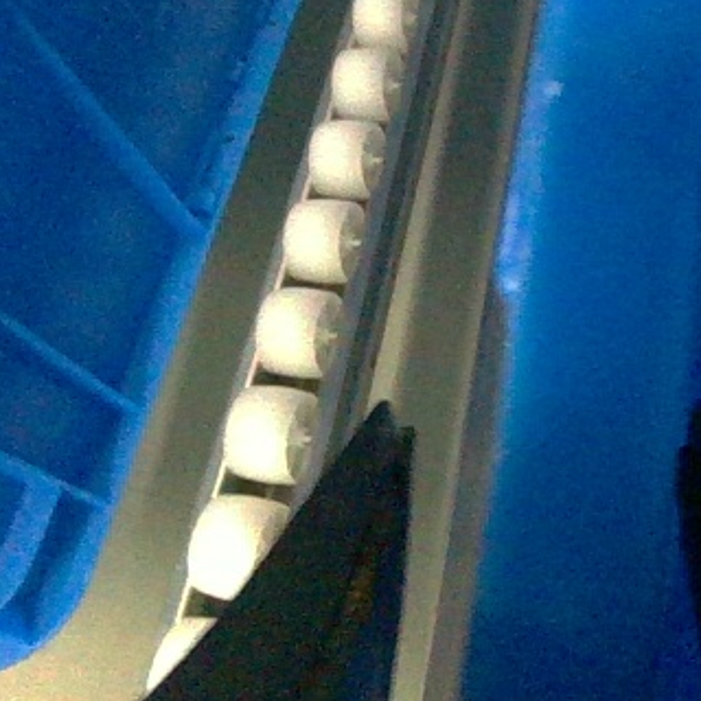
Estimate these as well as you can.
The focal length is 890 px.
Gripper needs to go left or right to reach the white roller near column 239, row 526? left
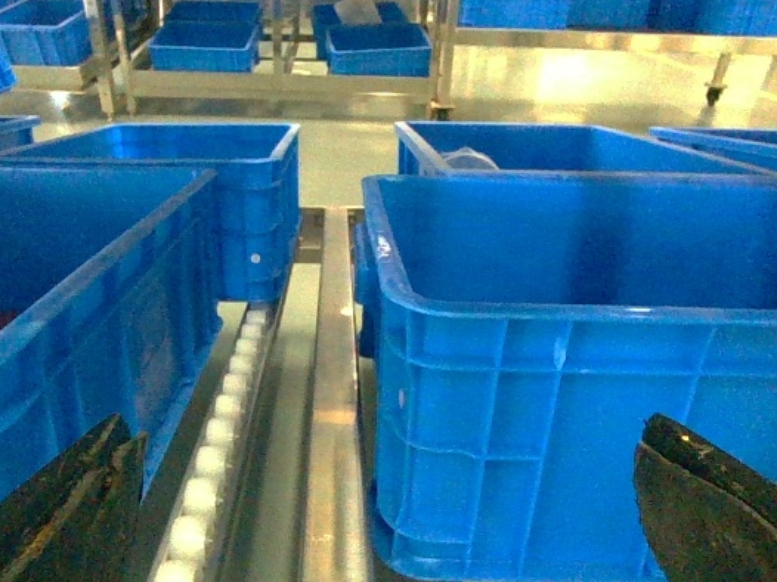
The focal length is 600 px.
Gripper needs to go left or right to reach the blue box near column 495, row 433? right
